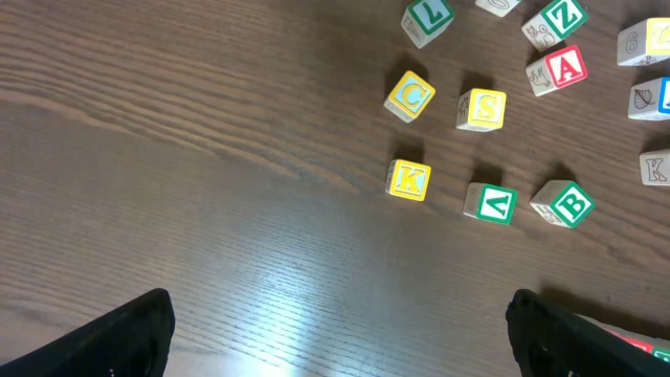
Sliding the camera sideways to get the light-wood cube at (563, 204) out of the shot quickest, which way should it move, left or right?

left

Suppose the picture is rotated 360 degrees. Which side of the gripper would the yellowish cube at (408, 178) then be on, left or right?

right

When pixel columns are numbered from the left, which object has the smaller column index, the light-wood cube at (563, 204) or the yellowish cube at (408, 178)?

the yellowish cube

